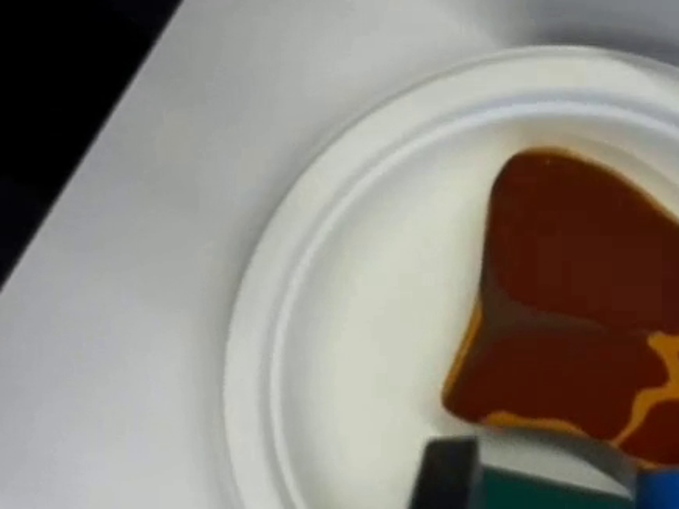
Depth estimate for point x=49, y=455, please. ~26.5 cm.
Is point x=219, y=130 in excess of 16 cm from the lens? Yes.
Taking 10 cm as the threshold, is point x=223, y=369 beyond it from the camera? Yes.
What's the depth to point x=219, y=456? ~26.0 cm.
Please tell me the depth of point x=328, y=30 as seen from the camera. ~26.6 cm.
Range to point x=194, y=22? ~27.0 cm.
